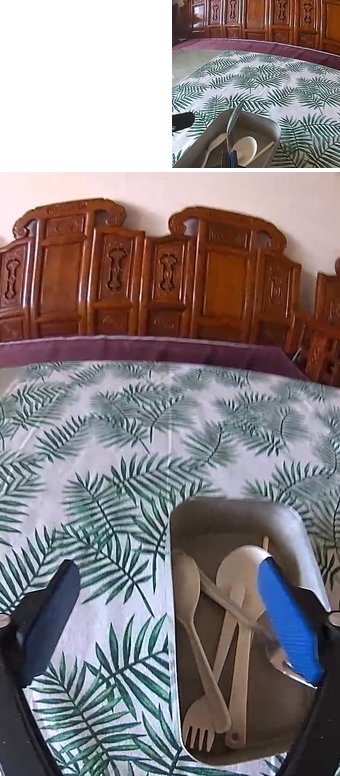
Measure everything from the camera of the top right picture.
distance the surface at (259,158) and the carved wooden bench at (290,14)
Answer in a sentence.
I get 120.0 cm.
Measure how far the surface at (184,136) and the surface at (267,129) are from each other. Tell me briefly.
18.5 cm or so.
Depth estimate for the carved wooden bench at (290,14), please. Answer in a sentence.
It's roughly 115.6 cm from the lens.
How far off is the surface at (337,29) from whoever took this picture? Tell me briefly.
101.8 cm or so.
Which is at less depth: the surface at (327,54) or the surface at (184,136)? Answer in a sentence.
The surface at (184,136) is closer to the camera.
